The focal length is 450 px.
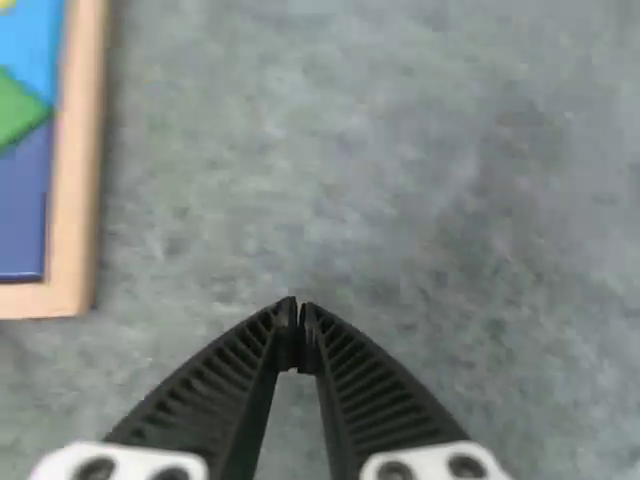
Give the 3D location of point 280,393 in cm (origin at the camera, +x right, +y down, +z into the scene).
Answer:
(-1.0, 4.7, 13.4)

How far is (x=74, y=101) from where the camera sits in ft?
0.449

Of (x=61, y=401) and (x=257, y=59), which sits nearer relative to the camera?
(x=61, y=401)

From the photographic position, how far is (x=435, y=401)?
89 mm

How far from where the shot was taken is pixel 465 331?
14.3 centimetres

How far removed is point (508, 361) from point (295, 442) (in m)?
0.070

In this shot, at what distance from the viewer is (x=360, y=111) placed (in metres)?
0.153

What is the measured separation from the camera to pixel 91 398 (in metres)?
0.129

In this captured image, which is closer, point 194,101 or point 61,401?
point 61,401

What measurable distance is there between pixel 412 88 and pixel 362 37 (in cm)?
2.5

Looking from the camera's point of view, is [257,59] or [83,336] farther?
[257,59]

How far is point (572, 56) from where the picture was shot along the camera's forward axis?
164 mm

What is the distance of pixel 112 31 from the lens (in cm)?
15.0

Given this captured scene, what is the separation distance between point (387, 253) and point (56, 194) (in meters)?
0.102

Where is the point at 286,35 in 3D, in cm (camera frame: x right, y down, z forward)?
(-1.0, -6.8, 15.5)

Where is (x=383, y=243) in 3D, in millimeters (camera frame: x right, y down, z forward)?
(22, 3, 146)

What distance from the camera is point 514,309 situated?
14.6 centimetres

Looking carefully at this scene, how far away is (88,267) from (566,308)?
0.148 m

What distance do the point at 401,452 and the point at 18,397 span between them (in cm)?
11.0

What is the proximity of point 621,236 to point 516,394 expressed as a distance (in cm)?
6.5

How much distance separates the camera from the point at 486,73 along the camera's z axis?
0.159 meters
